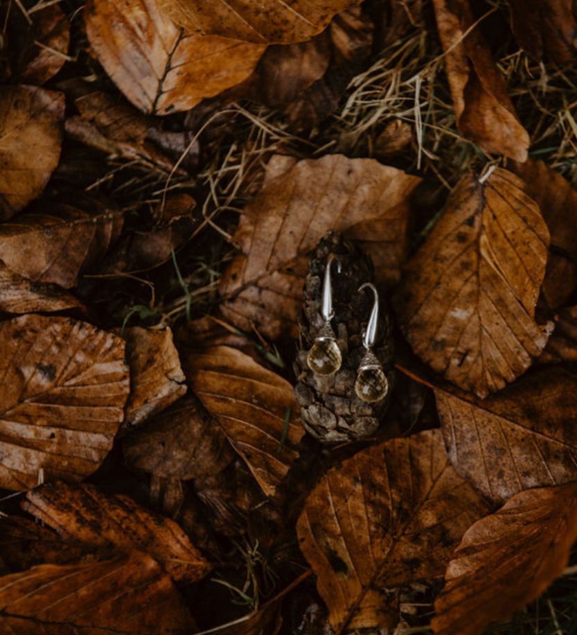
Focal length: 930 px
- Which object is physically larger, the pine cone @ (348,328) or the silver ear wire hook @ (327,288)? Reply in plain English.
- It's the pine cone.
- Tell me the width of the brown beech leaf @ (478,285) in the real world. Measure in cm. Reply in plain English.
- 4.2 cm or so.
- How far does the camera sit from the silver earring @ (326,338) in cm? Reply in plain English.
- It's roughly 28.1 cm from the lens.
